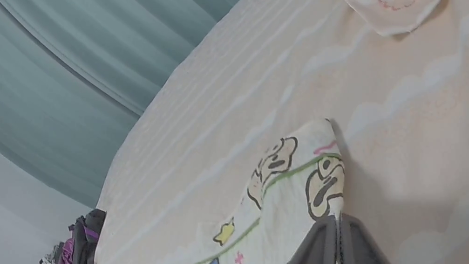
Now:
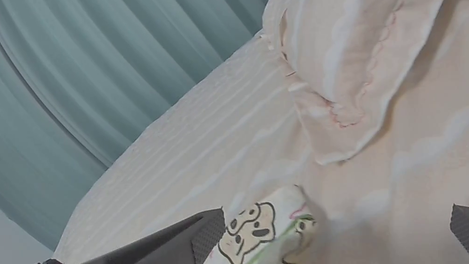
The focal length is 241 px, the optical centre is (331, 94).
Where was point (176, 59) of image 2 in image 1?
[196, 0]
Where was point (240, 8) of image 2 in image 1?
out of view
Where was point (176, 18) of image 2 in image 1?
out of view
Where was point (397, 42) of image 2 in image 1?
out of view
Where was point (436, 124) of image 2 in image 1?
out of view
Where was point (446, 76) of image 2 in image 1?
out of view
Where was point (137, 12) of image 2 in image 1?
out of view
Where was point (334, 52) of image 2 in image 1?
out of view
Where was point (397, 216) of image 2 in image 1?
out of view
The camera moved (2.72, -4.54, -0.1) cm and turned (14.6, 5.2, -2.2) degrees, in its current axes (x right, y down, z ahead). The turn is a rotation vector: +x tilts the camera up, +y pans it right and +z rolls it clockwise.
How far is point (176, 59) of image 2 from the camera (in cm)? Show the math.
Match in image 1: (196, 0)
Lens distortion: too large to triangulate
Depth ≈ 113.5 cm
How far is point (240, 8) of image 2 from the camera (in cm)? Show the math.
Match in image 1: out of view, so can't triangulate
Depth ≈ 120.0 cm
